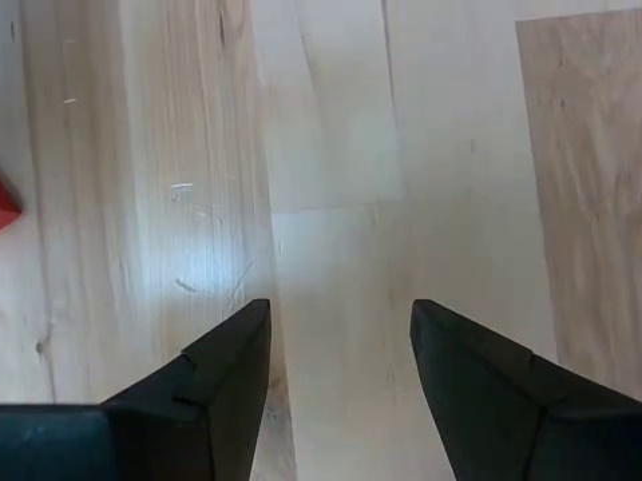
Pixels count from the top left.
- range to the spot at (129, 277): 13.8 centimeters.
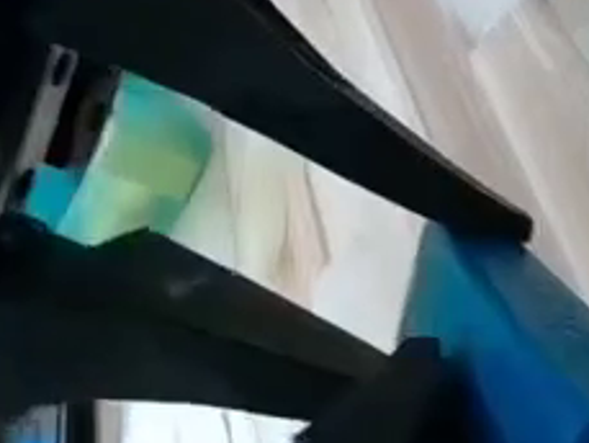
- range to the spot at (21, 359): 13.3 centimeters.
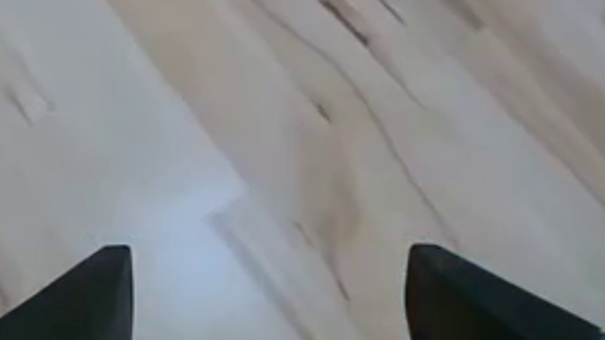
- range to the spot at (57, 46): 27.4 centimeters.
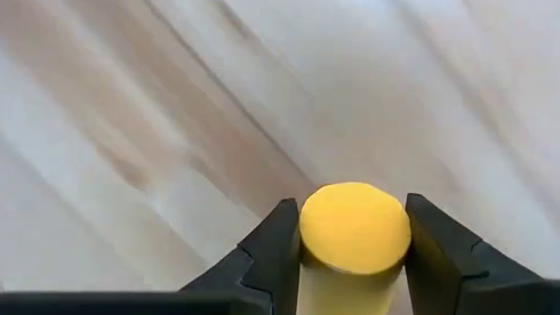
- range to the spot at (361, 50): 14.7 centimeters.
